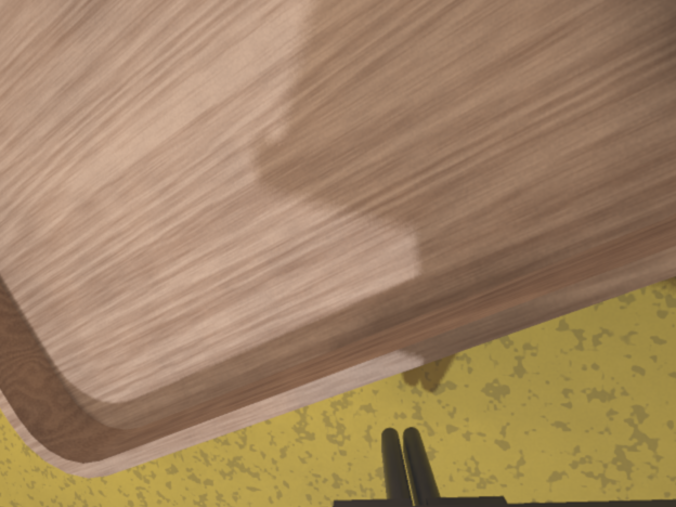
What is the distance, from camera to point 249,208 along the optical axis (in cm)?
14.8

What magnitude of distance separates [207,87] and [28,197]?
0.087 metres

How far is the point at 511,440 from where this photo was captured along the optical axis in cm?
14.2

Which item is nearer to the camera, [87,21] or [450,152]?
[450,152]

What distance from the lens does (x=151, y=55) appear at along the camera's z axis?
14.5cm

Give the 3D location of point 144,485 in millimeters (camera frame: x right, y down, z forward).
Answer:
(-80, 96, 203)

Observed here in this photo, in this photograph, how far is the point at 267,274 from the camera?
152 mm

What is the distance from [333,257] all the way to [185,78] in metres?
0.069

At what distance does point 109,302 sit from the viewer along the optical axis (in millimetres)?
178

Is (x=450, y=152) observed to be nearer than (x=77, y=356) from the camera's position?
Yes

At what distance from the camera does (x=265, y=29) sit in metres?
0.131

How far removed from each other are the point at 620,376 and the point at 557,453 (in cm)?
3.0

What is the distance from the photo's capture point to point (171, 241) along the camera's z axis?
0.161m

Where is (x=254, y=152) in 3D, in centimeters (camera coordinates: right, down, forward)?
(-2.5, -3.0, 14.2)

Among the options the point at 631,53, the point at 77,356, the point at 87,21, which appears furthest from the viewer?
the point at 77,356

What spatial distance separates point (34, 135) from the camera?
169 millimetres

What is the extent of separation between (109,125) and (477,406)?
14.5cm
